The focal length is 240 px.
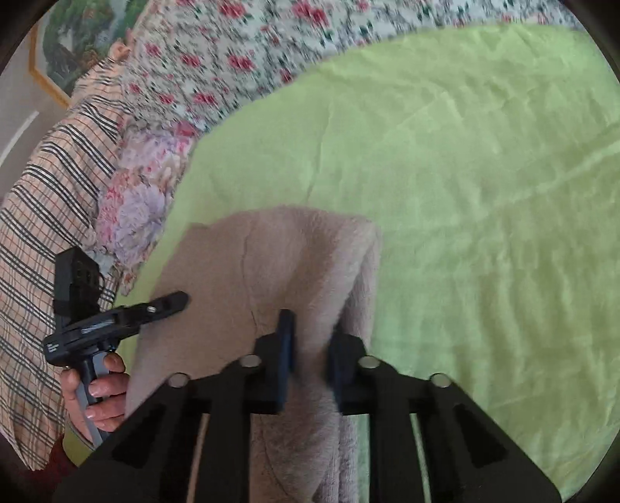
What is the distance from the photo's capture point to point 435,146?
16.1cm

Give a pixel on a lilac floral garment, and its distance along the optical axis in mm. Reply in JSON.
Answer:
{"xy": [136, 201], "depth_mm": 456}

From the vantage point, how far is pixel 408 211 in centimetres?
16.0

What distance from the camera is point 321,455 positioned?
0.249ft

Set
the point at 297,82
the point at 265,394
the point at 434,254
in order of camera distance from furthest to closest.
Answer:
the point at 297,82 > the point at 434,254 > the point at 265,394

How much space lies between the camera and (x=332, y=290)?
110mm

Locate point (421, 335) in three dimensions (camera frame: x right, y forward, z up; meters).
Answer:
(0.065, 0.120, -0.046)

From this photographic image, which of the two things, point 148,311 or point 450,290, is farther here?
point 148,311

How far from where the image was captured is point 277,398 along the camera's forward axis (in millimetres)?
66

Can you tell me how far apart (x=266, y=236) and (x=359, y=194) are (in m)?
0.089

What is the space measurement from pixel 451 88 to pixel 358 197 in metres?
0.153

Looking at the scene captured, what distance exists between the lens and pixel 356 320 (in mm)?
110

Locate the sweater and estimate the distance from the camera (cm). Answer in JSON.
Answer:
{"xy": [271, 263], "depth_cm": 14.1}

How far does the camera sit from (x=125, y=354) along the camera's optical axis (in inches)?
12.79

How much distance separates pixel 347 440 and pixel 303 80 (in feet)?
1.317

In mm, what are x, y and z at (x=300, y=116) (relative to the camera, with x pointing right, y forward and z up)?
(-8, 271, 179)

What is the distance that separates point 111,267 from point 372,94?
2.246 feet

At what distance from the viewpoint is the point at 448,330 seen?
0.112 metres

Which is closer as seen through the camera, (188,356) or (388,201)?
(188,356)

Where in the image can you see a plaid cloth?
[47,201]
